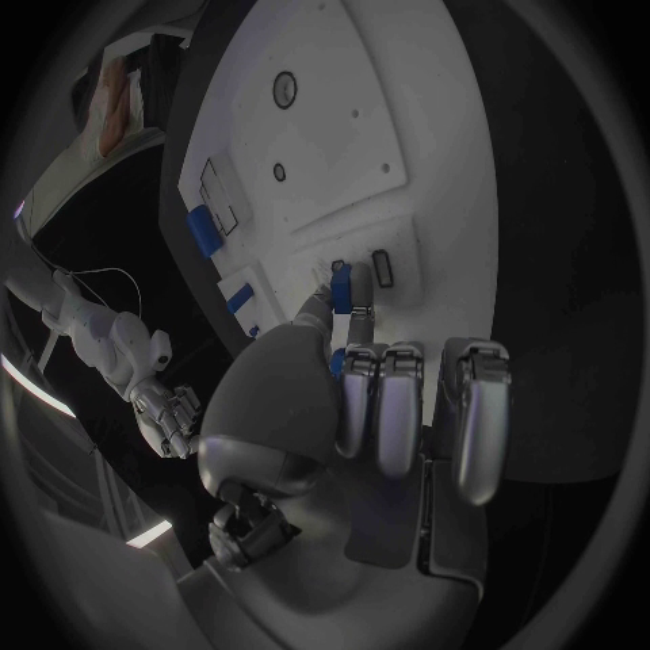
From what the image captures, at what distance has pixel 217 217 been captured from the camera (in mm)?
185

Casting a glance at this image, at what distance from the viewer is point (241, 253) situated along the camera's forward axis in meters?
0.224

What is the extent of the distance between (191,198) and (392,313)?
1.051 ft

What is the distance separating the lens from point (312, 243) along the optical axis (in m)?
0.152

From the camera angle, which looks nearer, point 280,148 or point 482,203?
point 482,203

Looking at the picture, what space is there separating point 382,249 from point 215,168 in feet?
0.558

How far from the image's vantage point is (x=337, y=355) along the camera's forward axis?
0.213 m

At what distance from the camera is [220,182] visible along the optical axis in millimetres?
145

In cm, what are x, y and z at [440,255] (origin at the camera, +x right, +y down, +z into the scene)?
(7.1, -3.5, 10.0)

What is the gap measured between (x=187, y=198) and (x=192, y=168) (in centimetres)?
6.3

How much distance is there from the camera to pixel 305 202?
125mm

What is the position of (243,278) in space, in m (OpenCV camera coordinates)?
(-0.115, -0.051, 0.230)

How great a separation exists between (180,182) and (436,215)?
0.366m

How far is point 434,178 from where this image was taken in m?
0.079

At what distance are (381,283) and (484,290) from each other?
0.237 ft

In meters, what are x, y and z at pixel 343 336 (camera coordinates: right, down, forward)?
(0.016, 0.010, 0.203)

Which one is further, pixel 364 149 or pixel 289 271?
pixel 289 271

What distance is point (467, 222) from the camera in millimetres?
81

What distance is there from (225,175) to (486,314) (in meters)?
0.246

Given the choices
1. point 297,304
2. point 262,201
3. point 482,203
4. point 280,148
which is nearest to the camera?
point 482,203

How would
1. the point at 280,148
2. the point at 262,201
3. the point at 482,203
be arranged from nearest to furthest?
the point at 482,203
the point at 280,148
the point at 262,201

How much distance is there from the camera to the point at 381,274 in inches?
4.91

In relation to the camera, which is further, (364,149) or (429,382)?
(429,382)
